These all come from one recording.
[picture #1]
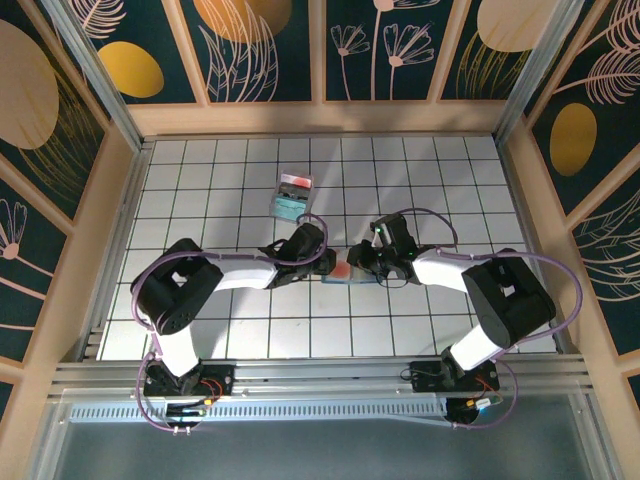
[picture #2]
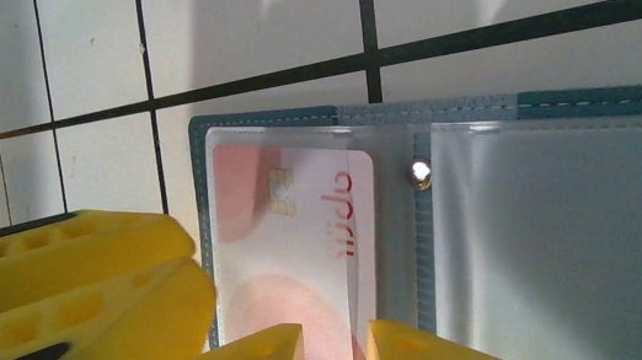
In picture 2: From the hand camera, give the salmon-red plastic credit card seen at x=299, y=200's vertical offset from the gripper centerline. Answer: up by 1.1 cm
